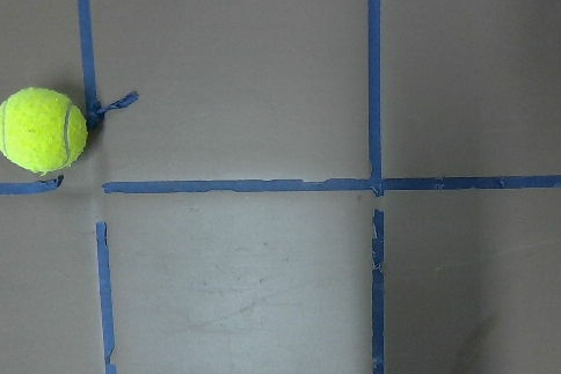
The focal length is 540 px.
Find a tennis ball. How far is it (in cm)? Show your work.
Pixel: (39, 129)
Edge pixels: (9, 160), (70, 99)
Size in pixels = √((70 − 9)² + (160 − 99)²) = 86 px
Real size ≈ 6.5 cm
Depth = focal length × real size ÷ size in pixels = 540 × 6.5 ÷ 86 = 40.8 cm
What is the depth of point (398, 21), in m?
0.436
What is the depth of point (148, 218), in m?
0.464
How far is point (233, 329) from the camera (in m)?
0.475
